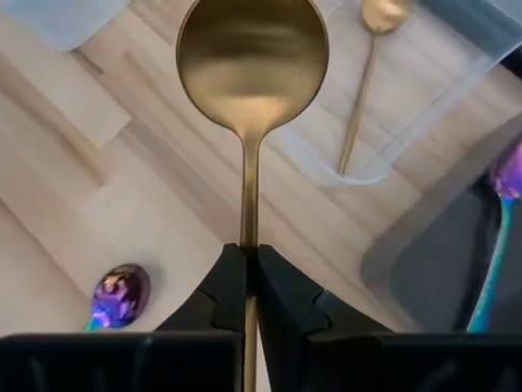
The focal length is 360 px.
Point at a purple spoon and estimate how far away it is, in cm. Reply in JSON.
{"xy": [122, 290], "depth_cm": 26.8}
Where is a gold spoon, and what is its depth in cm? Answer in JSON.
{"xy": [252, 47], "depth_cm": 10.0}
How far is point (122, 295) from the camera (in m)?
0.268
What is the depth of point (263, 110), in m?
0.102
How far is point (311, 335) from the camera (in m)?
0.061
